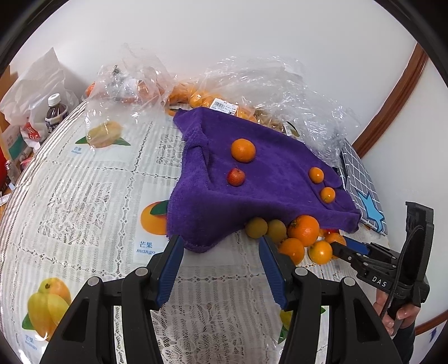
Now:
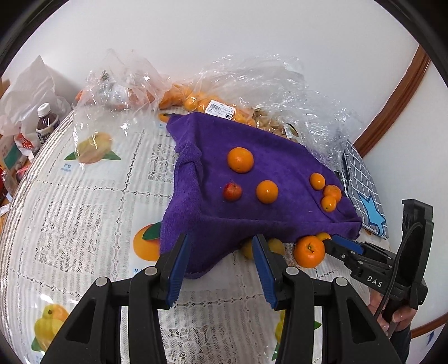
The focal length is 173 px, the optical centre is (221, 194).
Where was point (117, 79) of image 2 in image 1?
[130, 72]
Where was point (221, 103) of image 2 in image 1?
[225, 101]
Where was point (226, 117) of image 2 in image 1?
[229, 113]
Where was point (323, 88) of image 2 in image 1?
[322, 90]
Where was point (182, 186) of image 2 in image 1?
[190, 167]
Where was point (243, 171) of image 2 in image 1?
[245, 160]
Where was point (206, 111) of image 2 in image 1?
[210, 107]
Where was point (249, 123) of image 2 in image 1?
[251, 120]
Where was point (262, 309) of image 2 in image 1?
[267, 289]
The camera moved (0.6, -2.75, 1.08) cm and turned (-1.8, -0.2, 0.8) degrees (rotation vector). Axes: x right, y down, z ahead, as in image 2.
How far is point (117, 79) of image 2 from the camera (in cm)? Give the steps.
In image 1: (130, 72)
Lens distortion: too large to triangulate
Estimated depth ≈ 20.7 cm
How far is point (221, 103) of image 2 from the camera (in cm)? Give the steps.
In image 1: (225, 101)
Lens distortion: too large to triangulate
Estimated depth ≈ 34.1 cm
